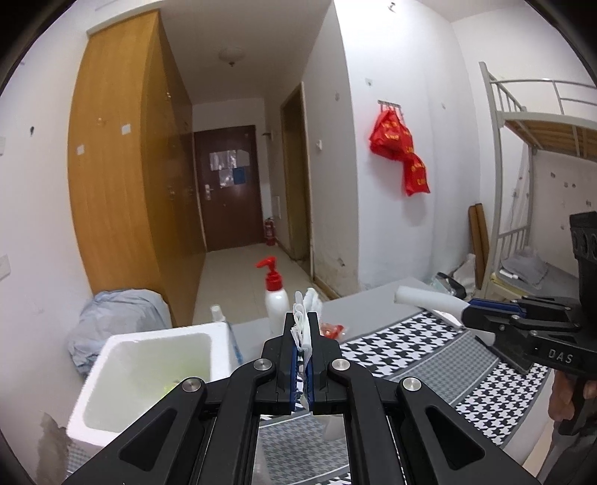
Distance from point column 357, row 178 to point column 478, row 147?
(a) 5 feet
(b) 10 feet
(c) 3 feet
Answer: (a)
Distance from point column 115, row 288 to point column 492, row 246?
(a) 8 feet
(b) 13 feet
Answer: (a)
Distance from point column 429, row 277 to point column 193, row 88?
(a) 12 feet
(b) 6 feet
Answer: (a)
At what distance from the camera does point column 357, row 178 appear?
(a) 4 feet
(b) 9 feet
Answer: (a)
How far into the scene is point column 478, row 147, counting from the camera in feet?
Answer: 5 feet
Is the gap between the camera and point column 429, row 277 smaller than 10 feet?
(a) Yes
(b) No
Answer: (a)
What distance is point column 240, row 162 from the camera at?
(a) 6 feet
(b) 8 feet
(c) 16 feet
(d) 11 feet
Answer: (d)
